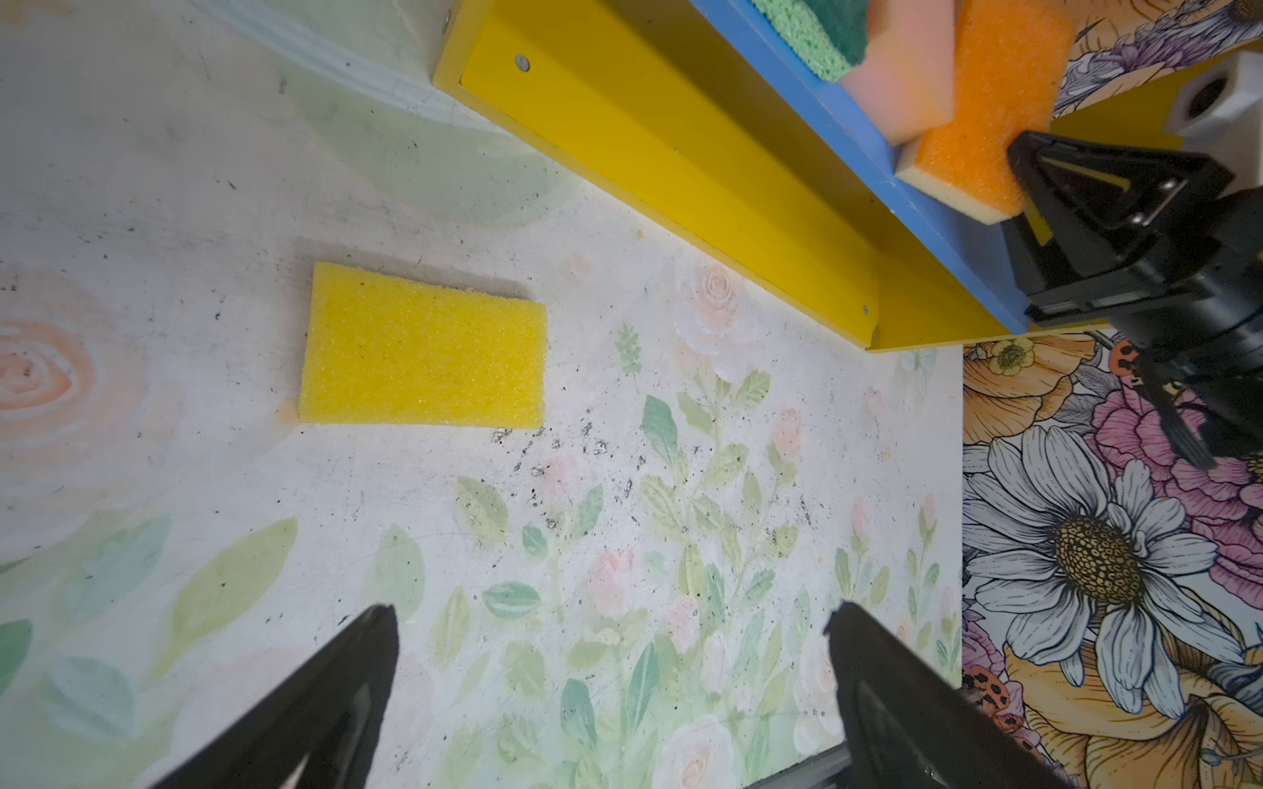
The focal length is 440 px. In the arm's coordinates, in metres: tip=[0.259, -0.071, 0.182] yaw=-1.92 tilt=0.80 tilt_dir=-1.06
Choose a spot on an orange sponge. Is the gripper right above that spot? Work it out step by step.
Orange sponge: at (1015, 37)
Where the gripper would land: (428, 513)
Offset right in the picture: about 0.261 m
Offset up in the picture: about 0.246 m
Picture right, in the arm's axes = (cos(yaw), sin(yaw)) = (cos(-1.92), sin(-1.92)) = (-0.342, -0.940)
Picture up, in the arm's axes = (-sin(yaw), cos(yaw)) = (0.940, -0.342)
Move = offset right * picture right + offset up * picture up = 0.261 * (-0.342, -0.940) + 0.246 * (0.940, -0.342) = (0.142, -0.329) m
Target = tip + move = (0.259, -0.071) + (0.142, -0.329) = (0.401, -0.400) m
Distance to move = sqrt(0.142^2 + (-0.329)^2) = 0.358 m
Lined up (within 0.02 m)? 0.358 >= 0.02, so no
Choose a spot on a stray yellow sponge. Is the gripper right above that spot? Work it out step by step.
Stray yellow sponge: at (418, 354)
Where the gripper would land: (428, 513)
Offset right in the picture: about -0.013 m
Offset up in the picture: about 0.076 m
Picture right, in the arm's axes = (cos(yaw), sin(yaw)) = (cos(-1.92), sin(-1.92)) = (-0.342, -0.940)
Picture up, in the arm's axes = (-sin(yaw), cos(yaw)) = (0.940, -0.342)
Move = offset right * picture right + offset up * picture up = -0.013 * (-0.342, -0.940) + 0.076 * (0.940, -0.342) = (0.076, -0.014) m
Target = tip + move = (0.259, -0.071) + (0.076, -0.014) = (0.335, -0.085) m
Distance to move = sqrt(0.076^2 + (-0.014)^2) = 0.077 m
Lined up (within 0.02 m)? 0.077 >= 0.02, so no
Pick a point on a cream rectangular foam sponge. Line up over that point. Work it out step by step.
Cream rectangular foam sponge: at (896, 86)
Where the gripper would land: (428, 513)
Offset right in the picture: about 0.175 m
Offset up in the picture: about 0.199 m
Picture right, in the arm's axes = (cos(yaw), sin(yaw)) = (cos(-1.92), sin(-1.92)) = (-0.342, -0.940)
Picture up, in the arm's axes = (-sin(yaw), cos(yaw)) = (0.940, -0.342)
Move = offset right * picture right + offset up * picture up = 0.175 * (-0.342, -0.940) + 0.199 * (0.940, -0.342) = (0.127, -0.233) m
Target = tip + move = (0.259, -0.071) + (0.127, -0.233) = (0.386, -0.304) m
Distance to move = sqrt(0.127^2 + (-0.233)^2) = 0.265 m
Lined up before moving (within 0.02 m)? 0.265 >= 0.02, so no
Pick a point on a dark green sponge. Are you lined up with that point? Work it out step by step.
Dark green sponge: at (822, 28)
Where the gripper would land: (428, 513)
Offset right in the picture: about 0.116 m
Offset up in the picture: about 0.200 m
Picture right, in the arm's axes = (cos(yaw), sin(yaw)) = (cos(-1.92), sin(-1.92)) = (-0.342, -0.940)
Picture up, in the arm's axes = (-sin(yaw), cos(yaw)) = (0.940, -0.342)
Move = offset right * picture right + offset up * picture up = 0.116 * (-0.342, -0.940) + 0.200 * (0.940, -0.342) = (0.148, -0.177) m
Target = tip + move = (0.259, -0.071) + (0.148, -0.177) = (0.407, -0.248) m
Distance to move = sqrt(0.148^2 + (-0.177)^2) = 0.231 m
Lined up (within 0.02 m)? 0.231 >= 0.02, so no
